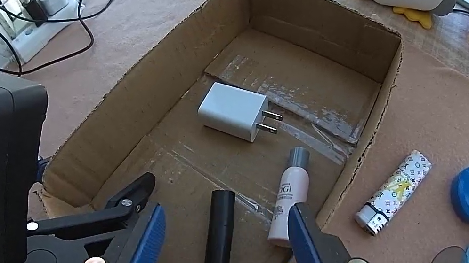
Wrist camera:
Which side of the lighter would you tap to send it toward the middle of the picture, right or left?
Right.
To nest the black tube onto the lighter, which horizontal direction must the black tube move as the camera sees it: left or right?
Right.
